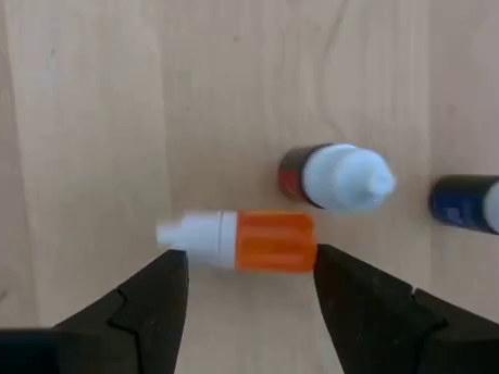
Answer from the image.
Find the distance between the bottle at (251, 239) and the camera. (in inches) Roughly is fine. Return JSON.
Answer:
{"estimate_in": 4}
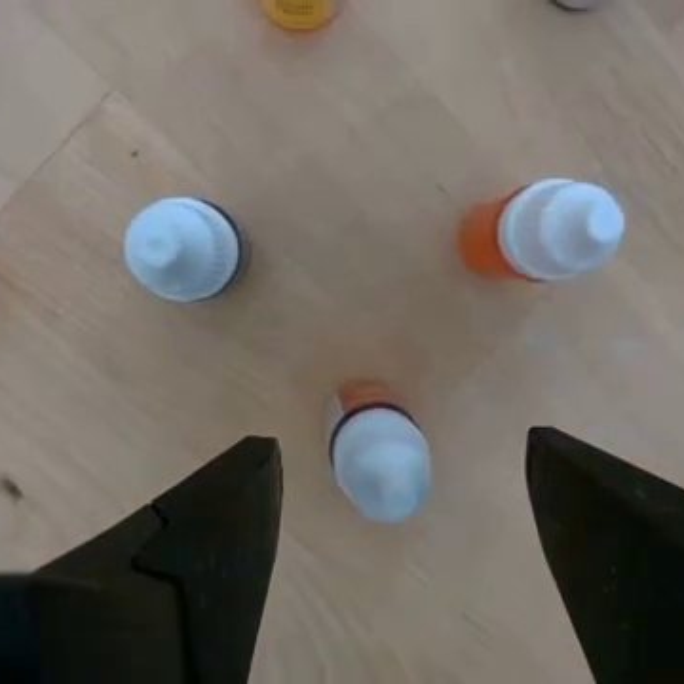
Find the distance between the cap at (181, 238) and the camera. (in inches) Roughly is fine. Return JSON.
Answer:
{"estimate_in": 4}
